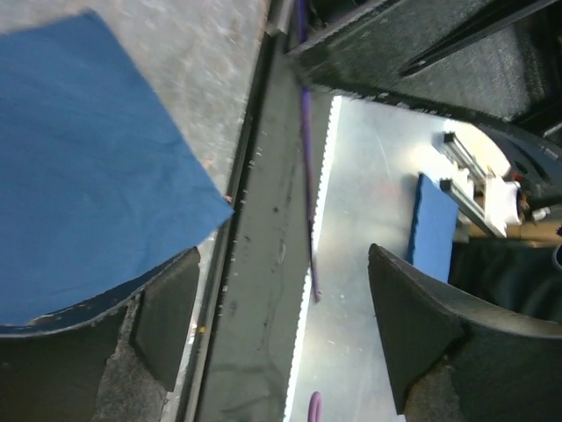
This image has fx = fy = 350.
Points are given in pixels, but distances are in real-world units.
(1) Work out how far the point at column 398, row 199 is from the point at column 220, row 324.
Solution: 15.8 inches
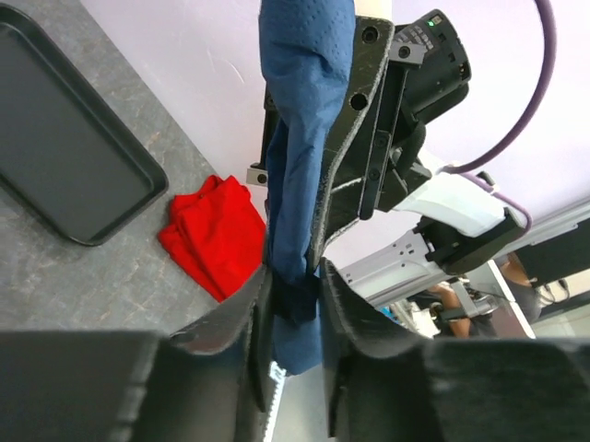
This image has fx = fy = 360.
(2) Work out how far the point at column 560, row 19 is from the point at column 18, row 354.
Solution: 34.1 inches
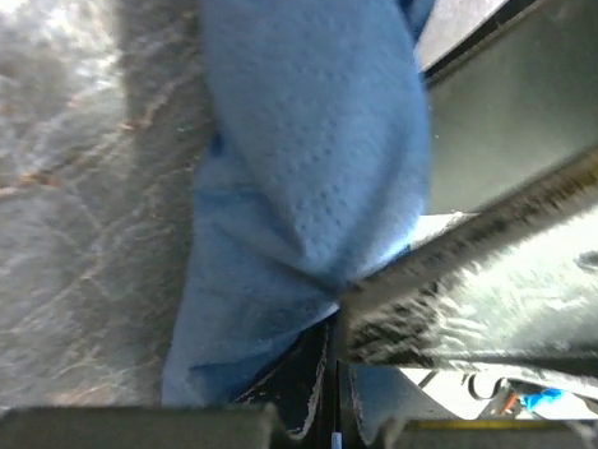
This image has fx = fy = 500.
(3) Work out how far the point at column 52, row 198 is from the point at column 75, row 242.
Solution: 0.3 inches
